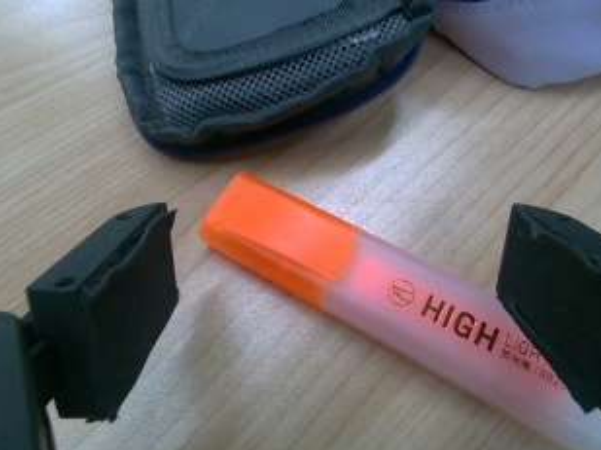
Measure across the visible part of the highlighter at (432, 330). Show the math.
Real size: about 2.4 cm
Edge pixels: (415, 361), (461, 279)
Apparent size = sqrt((461 - 415)^2 + (361 - 279)^2) = 94 px
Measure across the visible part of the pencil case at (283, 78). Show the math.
Real size: about 9.1 cm
Edge pixels: (119, 78), (397, 78)
Apparent size = 397 - 119 = 278 px
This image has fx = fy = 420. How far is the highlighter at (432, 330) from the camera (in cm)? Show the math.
Depth = focal length * real size / apparent size = 420 * 2.4 / 94 = 10.7 cm
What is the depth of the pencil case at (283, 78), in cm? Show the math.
Depth = focal length * real size / apparent size = 420 * 9.1 / 278 = 13.7 cm
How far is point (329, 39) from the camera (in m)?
0.127
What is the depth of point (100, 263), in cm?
7.1
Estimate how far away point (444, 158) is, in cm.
14.0
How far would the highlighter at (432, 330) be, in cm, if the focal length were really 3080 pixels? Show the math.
Depth = focal length * real size / apparent size = 3080 * 2.4 / 94 = 78.6 cm
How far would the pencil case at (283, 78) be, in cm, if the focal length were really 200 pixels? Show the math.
Depth = focal length * real size / apparent size = 200 * 9.1 / 278 = 6.5 cm
